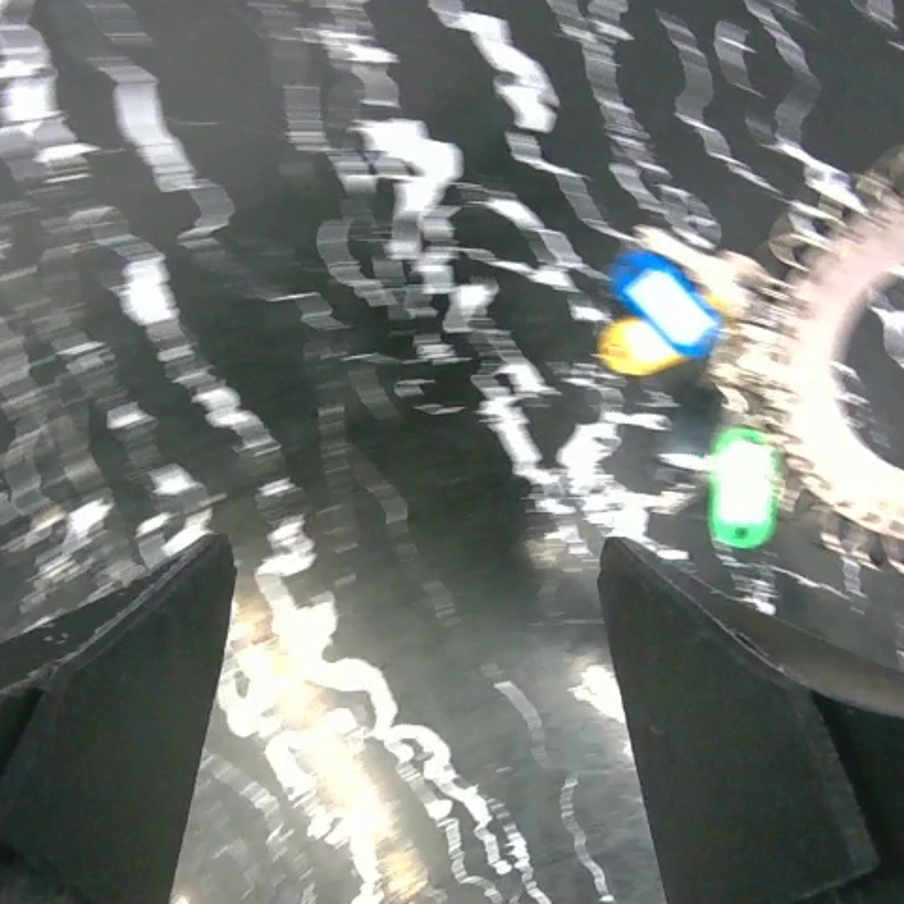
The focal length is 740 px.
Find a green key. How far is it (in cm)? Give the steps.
Location: (744, 462)
Edges: (742, 548), (746, 428)
Size in pixels = sqrt((746 - 742)**2 + (548 - 428)**2) = 120 px
True size ~ 5.0 cm
Depth = focal length * true size / size in pixels = 740 * 5.0 / 120 = 30.8 cm
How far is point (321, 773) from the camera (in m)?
0.321
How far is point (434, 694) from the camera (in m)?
0.316
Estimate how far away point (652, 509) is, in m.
0.307
